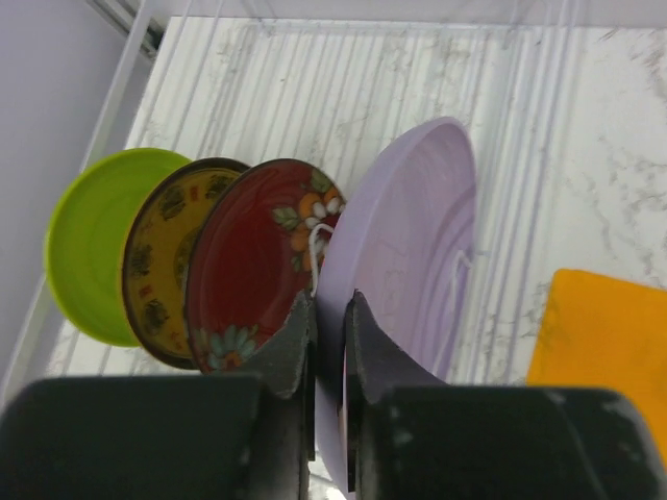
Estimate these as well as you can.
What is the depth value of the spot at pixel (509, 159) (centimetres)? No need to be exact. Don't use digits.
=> Thirty-three centimetres.
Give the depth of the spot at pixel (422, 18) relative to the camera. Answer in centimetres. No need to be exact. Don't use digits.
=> Thirty-seven centimetres.
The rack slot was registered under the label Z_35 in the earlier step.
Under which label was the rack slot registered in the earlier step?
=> The rack slot was registered under the label Z_35.
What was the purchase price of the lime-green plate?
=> The price of the plate cannot be determined from the photo.
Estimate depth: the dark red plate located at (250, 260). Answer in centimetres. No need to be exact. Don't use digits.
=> Twenty-five centimetres.
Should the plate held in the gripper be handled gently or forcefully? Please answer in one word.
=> Gently
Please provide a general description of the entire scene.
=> A dark gripper holds a pale lavender plate upright above a white, marbled surface. Beside it, a lime-green plate, a dark-rimmed patterned plate and a dark red plate with a floral design stand in a row within a white wire rack. A flat orange object lies on the surface to the right.
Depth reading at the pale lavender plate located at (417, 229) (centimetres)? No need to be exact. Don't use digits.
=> Nineteen centimetres.
